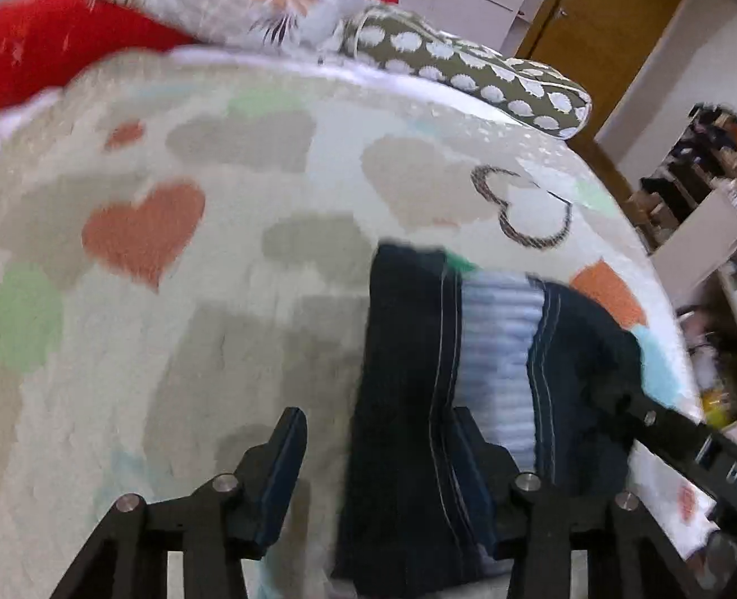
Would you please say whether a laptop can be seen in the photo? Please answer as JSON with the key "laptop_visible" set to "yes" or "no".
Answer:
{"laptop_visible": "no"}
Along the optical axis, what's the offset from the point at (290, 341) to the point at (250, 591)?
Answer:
-7.1 centimeters
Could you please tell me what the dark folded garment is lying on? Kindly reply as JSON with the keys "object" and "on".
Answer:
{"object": "dark folded garment", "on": "heart-patterned bed cover"}
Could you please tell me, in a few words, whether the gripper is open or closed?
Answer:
The gripper is open.
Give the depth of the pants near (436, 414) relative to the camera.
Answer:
11.6 centimeters
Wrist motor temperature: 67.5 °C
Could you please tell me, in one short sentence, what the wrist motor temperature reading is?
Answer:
The wrist motor temperature is 67.5 °C.
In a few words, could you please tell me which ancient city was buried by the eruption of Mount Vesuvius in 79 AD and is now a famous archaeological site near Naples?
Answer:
Pompeii
